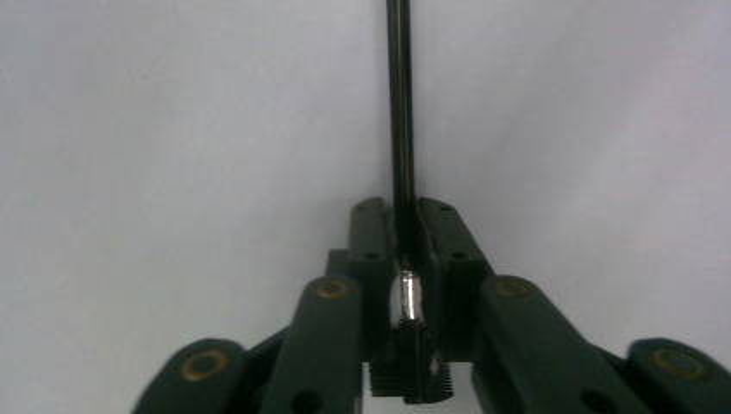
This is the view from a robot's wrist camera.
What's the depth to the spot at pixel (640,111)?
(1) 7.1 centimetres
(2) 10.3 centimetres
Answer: 2
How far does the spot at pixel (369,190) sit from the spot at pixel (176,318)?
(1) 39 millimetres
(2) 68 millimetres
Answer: 2
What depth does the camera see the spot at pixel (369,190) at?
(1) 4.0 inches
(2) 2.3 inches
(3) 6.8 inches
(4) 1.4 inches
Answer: 1
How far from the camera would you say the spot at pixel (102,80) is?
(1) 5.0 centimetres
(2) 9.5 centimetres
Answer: 2
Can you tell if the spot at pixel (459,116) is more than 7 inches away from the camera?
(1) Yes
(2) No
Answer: 2
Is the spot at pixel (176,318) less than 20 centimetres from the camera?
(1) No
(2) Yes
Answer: 2
